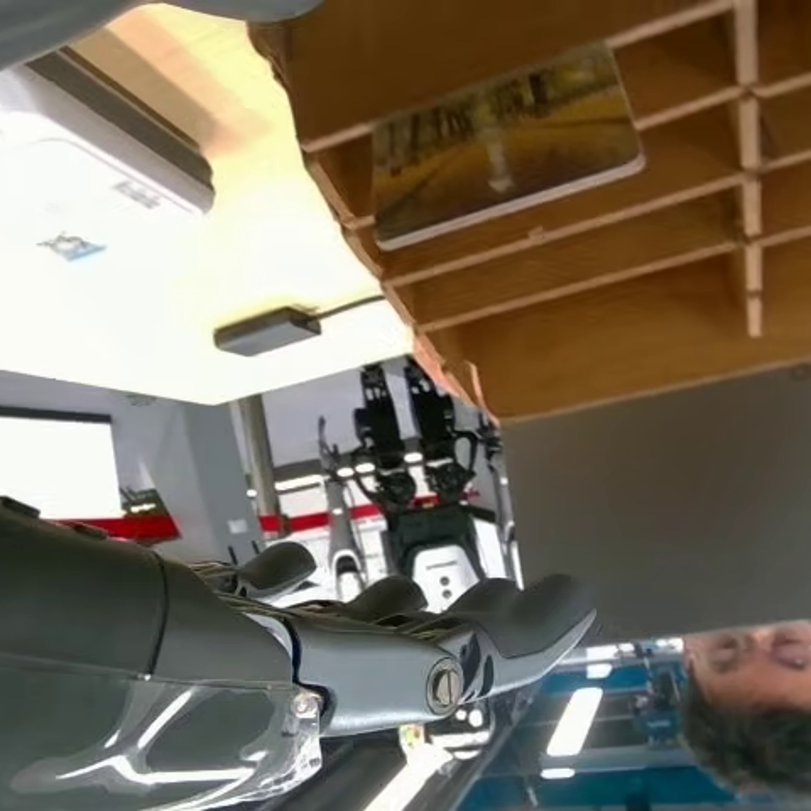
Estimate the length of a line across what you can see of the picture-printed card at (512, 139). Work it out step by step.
Actual size ≈ 5.4 cm
Edge pixels: (370, 184), (628, 103)
Apparent size = √((628 − 370)² + (184 − 103)²) = 270 px
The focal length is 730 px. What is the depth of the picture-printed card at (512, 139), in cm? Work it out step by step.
Depth = focal length × actual size / apparent size = 730 × 5.4 / 270 = 14.6 cm
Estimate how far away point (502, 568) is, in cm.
250.9
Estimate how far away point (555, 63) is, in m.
0.154
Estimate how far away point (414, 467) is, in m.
2.516
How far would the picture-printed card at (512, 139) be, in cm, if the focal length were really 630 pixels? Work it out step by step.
Depth = focal length × actual size / apparent size = 630 × 5.4 / 270 = 12.6 cm
